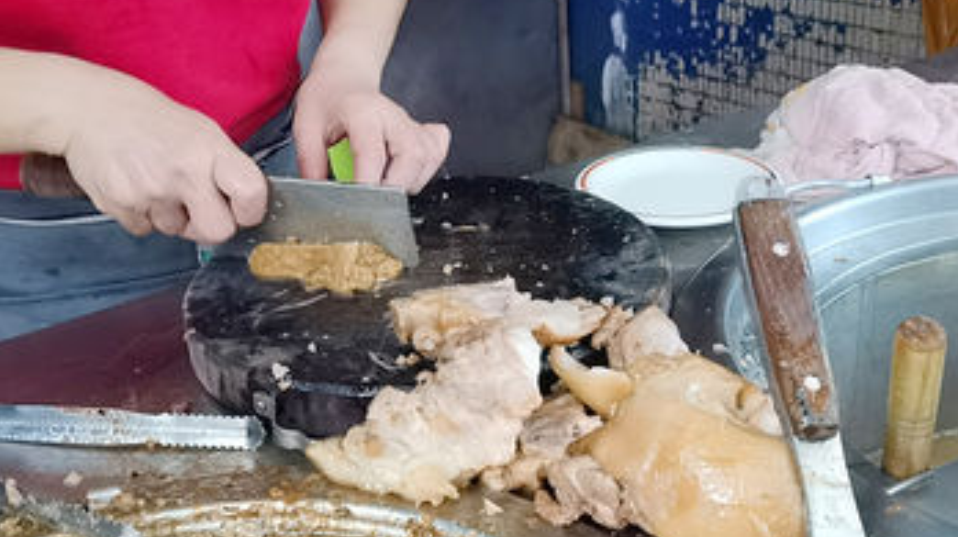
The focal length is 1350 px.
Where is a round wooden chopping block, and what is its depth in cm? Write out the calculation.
Pixel: (356, 337)
Edges: (196, 370), (637, 221)
Apparent size = sqrt((637 - 196)**2 + (370 - 221)**2) = 465 px
True size ~ 35.1 cm
Distance from the camera = focal length * true size / apparent size = 1350 * 35.1 / 465 = 101.9 cm
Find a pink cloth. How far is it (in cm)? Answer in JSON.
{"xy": [882, 128], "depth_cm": 124.1}
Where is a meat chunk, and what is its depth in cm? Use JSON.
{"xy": [706, 475], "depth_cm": 79.2}
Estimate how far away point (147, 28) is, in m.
1.18
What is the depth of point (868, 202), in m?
1.13
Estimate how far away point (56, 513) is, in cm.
88.2
